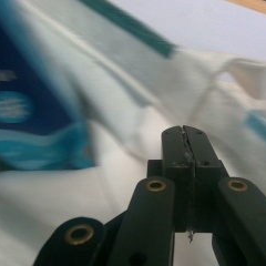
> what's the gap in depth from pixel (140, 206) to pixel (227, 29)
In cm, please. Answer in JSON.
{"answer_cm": 20.3}
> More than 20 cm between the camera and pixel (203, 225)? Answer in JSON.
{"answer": false}
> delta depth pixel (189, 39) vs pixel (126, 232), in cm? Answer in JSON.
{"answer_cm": 21.0}
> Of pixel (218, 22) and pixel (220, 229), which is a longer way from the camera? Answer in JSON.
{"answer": "pixel (218, 22)"}
